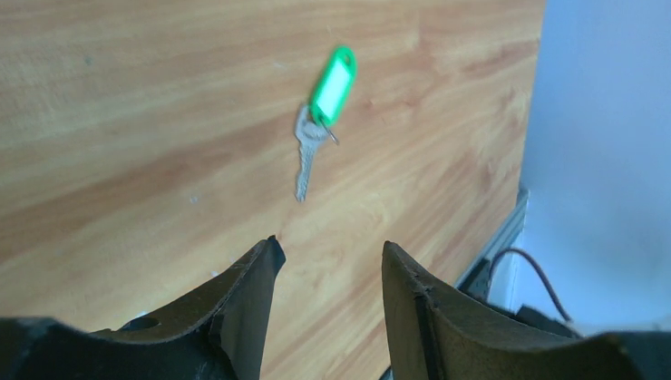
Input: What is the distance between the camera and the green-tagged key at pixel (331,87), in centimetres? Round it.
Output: 22 cm
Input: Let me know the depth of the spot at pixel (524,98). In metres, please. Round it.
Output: 0.54 m
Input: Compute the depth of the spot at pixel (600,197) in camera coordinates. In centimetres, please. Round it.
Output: 62 cm
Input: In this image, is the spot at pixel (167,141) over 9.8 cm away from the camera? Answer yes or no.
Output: Yes
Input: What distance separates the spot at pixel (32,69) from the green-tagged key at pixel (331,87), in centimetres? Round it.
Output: 13 cm
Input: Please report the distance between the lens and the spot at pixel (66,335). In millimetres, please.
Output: 35 mm
